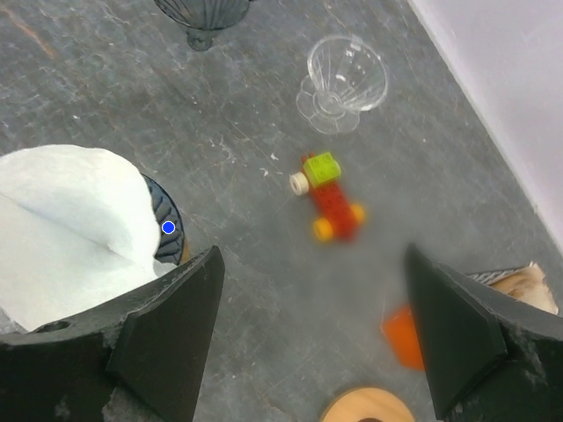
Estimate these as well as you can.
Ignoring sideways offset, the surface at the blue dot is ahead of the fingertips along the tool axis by 6.0 centimeters.
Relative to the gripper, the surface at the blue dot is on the left.
